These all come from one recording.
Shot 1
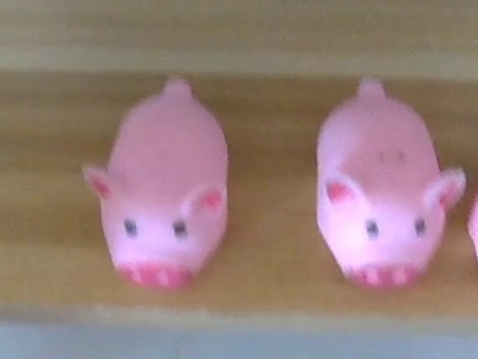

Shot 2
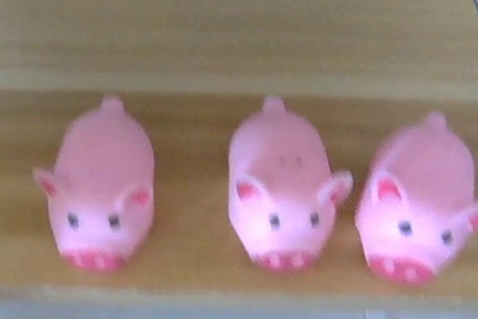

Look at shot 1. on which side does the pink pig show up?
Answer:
Left.
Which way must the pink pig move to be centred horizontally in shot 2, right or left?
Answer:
Right.
